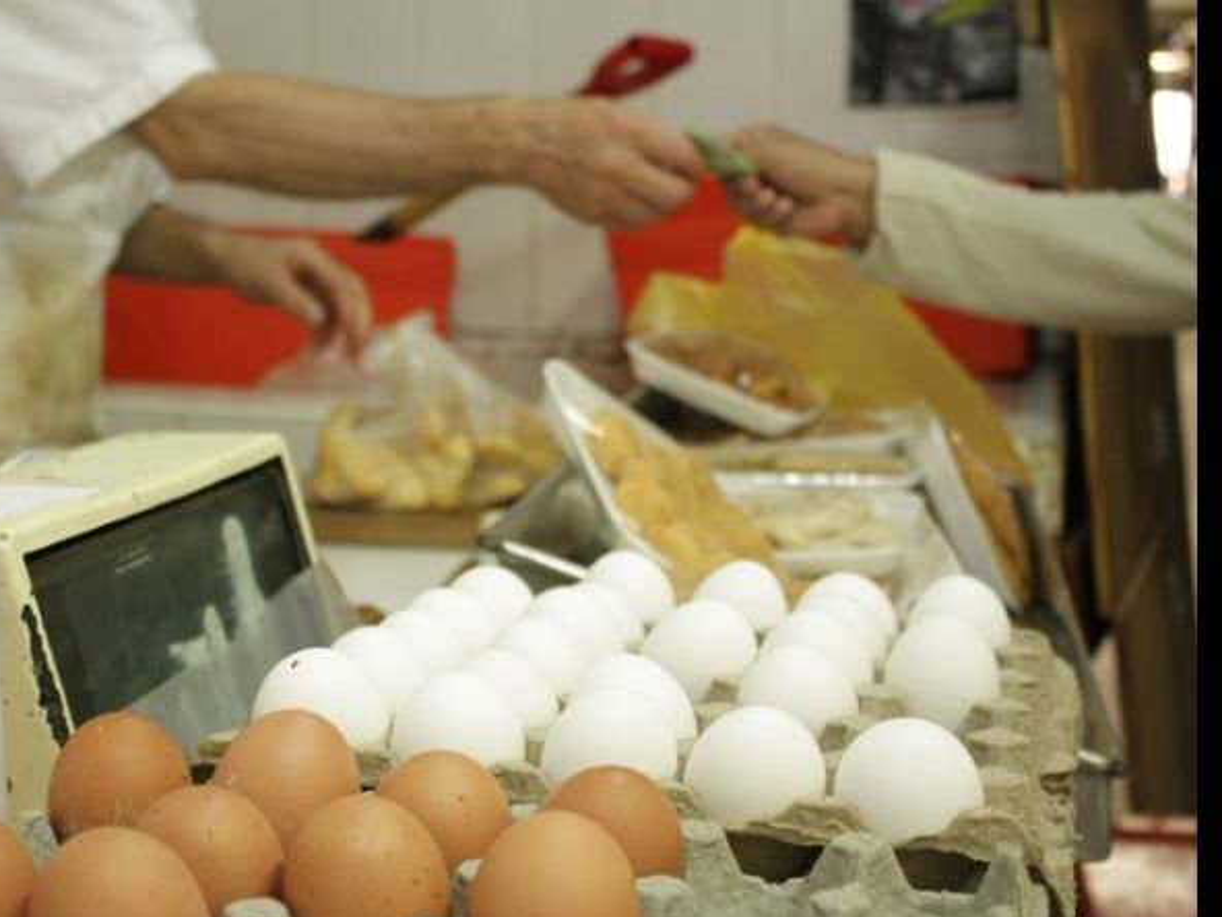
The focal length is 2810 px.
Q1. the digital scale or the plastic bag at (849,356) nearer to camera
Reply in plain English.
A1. The nearer to the camera, of the digital scale and the plastic bag at (849,356), is the digital scale.

